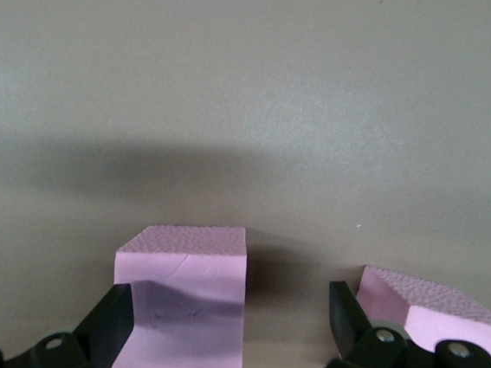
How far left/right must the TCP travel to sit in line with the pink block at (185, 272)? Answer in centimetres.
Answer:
2.0 to the left
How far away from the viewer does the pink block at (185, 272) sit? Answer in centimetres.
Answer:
15.0
